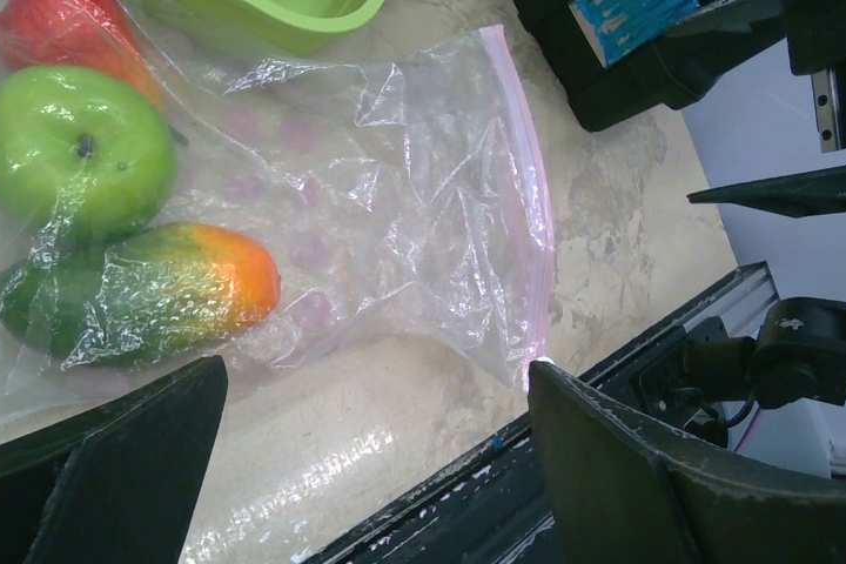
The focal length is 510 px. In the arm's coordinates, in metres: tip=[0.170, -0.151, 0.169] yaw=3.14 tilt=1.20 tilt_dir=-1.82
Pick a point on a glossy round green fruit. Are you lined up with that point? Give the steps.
Glossy round green fruit: at (73, 135)
Where the gripper would land if lowered vertically: (227, 399)
Gap right in the image ≈ -0.090 m
Gap up in the image ≈ 0.097 m
Image right, in the arm's axes = (cos(yaw), sin(yaw)) = (cos(3.14), sin(3.14)) = (-1.000, 0.002)
Image up, in the arm's axes = (-sin(yaw), cos(yaw)) = (-0.002, -1.000)
Move = gap right * image right + gap up * image up = -0.090 * (-1.000, 0.002) + 0.097 * (-0.002, -1.000) = (0.090, -0.097) m
Target = tip + move = (0.170, -0.151) + (0.090, -0.097) = (0.260, -0.248) m
Distance to move = sqrt(0.090^2 + (-0.097)^2) = 0.132 m
Lined up (within 0.02 m)? 0.132 >= 0.02, so no
